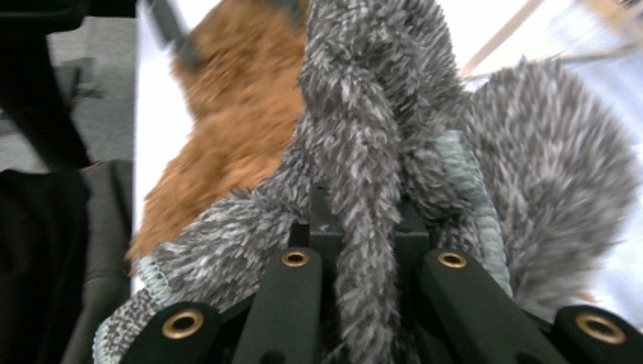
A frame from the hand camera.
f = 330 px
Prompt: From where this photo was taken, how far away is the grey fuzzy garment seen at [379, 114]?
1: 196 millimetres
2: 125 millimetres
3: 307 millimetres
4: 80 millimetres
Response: 4: 80 millimetres

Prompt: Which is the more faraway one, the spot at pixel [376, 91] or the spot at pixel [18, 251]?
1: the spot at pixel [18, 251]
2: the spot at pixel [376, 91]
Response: 1: the spot at pixel [18, 251]

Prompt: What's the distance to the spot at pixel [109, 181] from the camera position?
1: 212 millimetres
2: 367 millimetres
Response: 2: 367 millimetres

